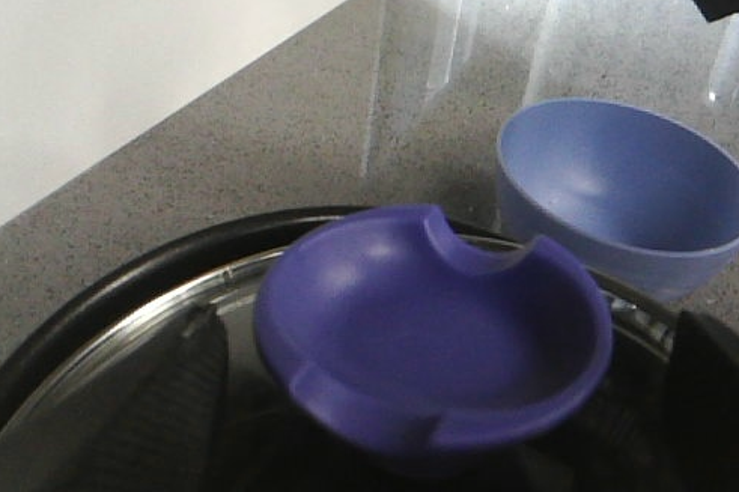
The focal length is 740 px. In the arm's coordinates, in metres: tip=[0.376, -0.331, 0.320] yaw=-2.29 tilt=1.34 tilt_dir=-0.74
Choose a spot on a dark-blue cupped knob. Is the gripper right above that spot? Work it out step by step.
Dark-blue cupped knob: pixel (423, 328)
Spot straight below the gripper: (443, 403)
Offset right in the image ≈ -0.004 m
Offset up in the image ≈ 0.015 m
Image right, in the arm's axes = (cos(yaw), sin(yaw)) = (cos(-2.29), sin(-2.29)) = (-0.659, -0.752)
Image up, in the arm's axes = (-sin(yaw), cos(yaw)) = (0.752, -0.659)
Move = offset right * image right + offset up * image up = -0.004 * (-0.659, -0.752) + 0.015 * (0.752, -0.659) = (0.014, -0.007) m
Target = tip + move = (0.376, -0.331) + (0.014, -0.007) = (0.390, -0.338) m
Length of the move = sqrt(0.014^2 + (-0.007)^2) = 0.016 m
Lined up (within 0.02 m)? 0.016 < 0.02, so yes
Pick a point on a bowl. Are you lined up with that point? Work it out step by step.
Bowl: pixel (635, 187)
Spot straight below the gripper: (443, 403)
Offset right in the image ≈ 0.145 m
Offset up in the image ≈ 0.314 m
Image right, in the arm's axes = (cos(yaw), sin(yaw)) = (cos(-2.29), sin(-2.29)) = (-0.659, -0.752)
Image up, in the arm's axes = (-sin(yaw), cos(yaw)) = (0.752, -0.659)
Move = offset right * image right + offset up * image up = 0.145 * (-0.659, -0.752) + 0.314 * (0.752, -0.659) = (0.141, -0.316) m
Target = tip + move = (0.376, -0.331) + (0.141, -0.316) = (0.517, -0.647) m
Length of the move = sqrt(0.141^2 + (-0.316)^2) = 0.346 m
Lined up (within 0.02 m)? 0.346 >= 0.02, so no
